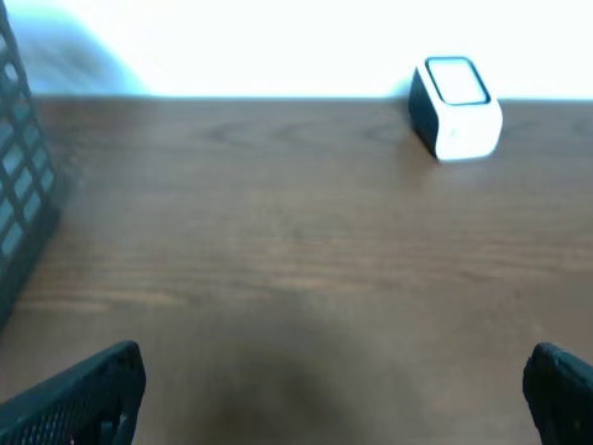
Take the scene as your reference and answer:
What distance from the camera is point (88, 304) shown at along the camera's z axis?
33.7 centimetres

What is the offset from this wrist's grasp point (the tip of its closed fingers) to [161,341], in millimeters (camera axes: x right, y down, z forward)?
(-110, 57, 221)

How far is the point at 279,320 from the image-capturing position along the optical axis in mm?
330

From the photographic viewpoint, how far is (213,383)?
29.2 cm

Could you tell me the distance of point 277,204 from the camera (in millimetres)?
429

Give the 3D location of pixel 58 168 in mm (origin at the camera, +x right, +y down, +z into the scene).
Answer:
(-259, -59, 461)

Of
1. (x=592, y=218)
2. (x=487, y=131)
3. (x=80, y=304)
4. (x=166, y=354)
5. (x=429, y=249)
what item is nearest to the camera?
(x=166, y=354)

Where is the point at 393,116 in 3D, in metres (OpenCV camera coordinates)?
(0.140, -0.152, 0.568)

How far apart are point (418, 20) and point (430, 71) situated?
0.093 meters

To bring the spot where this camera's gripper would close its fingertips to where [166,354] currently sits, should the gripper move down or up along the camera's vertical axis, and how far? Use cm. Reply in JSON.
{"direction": "down", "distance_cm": 6.4}

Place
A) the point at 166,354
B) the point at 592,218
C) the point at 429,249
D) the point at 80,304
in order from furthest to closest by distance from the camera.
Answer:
the point at 592,218 > the point at 429,249 > the point at 80,304 > the point at 166,354

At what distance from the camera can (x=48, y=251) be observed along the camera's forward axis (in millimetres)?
377

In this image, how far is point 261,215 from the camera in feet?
1.365

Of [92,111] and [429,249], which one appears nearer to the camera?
[429,249]

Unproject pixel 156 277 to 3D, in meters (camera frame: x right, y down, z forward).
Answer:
(-0.120, 0.048, 0.359)

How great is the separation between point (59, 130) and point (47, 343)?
30.3cm

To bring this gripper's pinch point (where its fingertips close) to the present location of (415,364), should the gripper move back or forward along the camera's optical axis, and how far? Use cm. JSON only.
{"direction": "forward", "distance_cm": 20.8}

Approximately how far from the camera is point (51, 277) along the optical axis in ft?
1.167

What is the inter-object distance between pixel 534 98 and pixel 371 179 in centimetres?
38.6

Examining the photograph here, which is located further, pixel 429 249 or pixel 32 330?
pixel 429 249

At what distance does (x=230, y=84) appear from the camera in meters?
0.567

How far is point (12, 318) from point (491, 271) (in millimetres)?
408

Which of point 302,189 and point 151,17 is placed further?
point 151,17

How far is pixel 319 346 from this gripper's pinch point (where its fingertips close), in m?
0.228

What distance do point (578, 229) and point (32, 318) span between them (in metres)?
0.525

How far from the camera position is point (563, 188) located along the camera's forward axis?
462mm

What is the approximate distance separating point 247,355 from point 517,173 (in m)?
0.393
